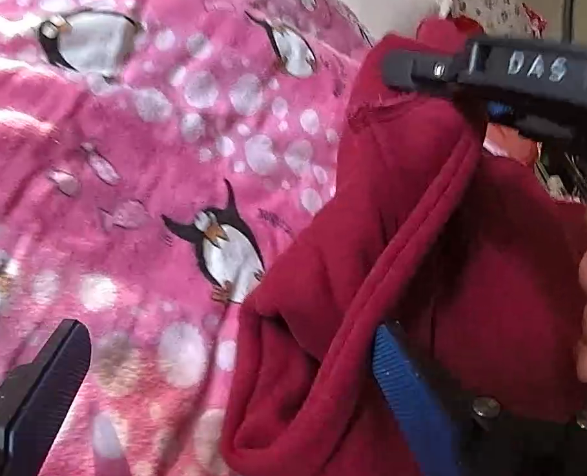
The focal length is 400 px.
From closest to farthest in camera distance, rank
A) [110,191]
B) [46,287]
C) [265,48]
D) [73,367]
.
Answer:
[73,367], [46,287], [110,191], [265,48]

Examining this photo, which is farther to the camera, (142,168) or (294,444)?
(142,168)

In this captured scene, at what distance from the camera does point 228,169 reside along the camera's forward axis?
0.18m

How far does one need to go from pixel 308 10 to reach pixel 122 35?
194 millimetres

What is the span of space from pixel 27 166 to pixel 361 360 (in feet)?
0.43

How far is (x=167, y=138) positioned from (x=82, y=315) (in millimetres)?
89

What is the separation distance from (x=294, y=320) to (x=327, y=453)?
4.7 cm

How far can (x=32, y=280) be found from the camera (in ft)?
0.35

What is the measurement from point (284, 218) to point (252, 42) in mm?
98

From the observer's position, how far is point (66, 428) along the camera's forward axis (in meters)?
0.10

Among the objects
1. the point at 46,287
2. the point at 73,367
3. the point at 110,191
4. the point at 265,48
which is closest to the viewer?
the point at 73,367

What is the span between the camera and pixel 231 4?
197 mm

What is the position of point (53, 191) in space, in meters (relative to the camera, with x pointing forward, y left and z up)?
(0.124, 0.086, 0.016)

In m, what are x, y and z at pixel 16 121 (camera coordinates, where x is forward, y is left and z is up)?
(0.120, 0.105, 0.044)

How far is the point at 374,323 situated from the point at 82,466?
0.322ft

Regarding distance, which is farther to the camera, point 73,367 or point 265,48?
point 265,48

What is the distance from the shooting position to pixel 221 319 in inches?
5.90

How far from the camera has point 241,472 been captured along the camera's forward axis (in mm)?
116

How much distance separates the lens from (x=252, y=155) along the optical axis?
19.5cm

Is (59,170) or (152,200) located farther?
(152,200)

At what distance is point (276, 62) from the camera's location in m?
0.21

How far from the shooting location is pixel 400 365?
9.9cm

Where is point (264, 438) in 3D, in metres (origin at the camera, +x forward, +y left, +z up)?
(0.120, 0.008, -0.067)
